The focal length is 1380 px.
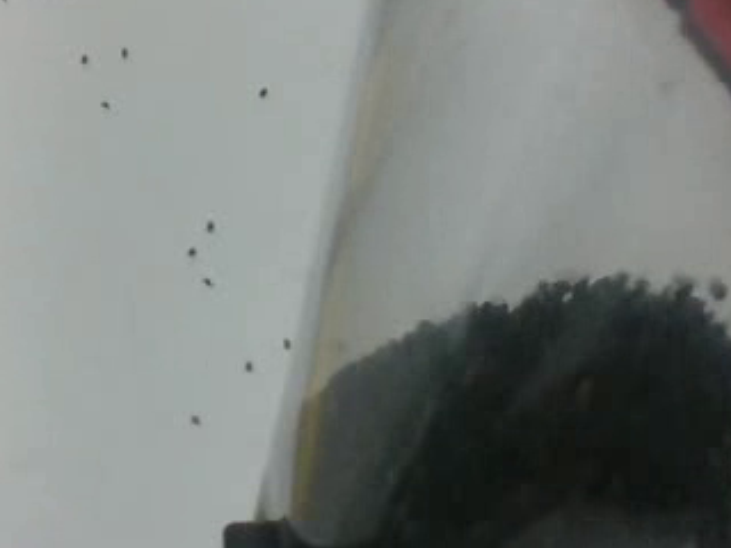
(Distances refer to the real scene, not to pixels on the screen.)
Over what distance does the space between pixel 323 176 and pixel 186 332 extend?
0.082m

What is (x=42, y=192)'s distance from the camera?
1.566ft

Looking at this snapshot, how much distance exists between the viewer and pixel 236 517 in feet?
1.376

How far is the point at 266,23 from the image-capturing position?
0.384m

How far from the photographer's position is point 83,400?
0.476 metres

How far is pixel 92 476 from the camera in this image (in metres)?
0.477

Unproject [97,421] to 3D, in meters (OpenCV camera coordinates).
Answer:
(-0.093, 0.051, 0.470)

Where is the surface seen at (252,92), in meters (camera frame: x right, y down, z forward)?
(-0.032, -0.051, 0.391)

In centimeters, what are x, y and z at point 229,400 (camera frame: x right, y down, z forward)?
(-4.1, 3.9, 41.6)

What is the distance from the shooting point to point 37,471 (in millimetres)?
503

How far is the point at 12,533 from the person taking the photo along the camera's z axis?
52.4cm

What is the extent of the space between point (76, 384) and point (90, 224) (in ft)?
0.194

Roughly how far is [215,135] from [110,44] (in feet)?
0.193

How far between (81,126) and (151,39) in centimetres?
5.0

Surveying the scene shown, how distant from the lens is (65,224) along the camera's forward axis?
46.9cm

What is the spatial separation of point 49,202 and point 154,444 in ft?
0.311

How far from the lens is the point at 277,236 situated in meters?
0.391
